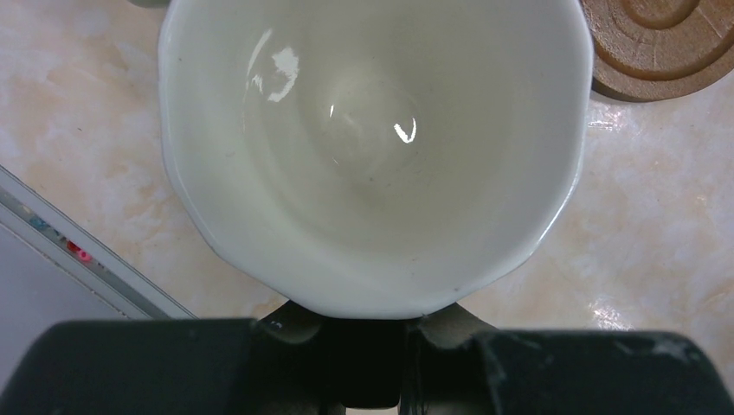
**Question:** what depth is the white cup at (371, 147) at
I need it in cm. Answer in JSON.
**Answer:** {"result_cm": 11.5}

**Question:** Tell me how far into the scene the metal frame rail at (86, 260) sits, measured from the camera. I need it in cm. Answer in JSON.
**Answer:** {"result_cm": 20.9}

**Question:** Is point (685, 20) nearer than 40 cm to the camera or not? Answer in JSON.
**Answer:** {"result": true}

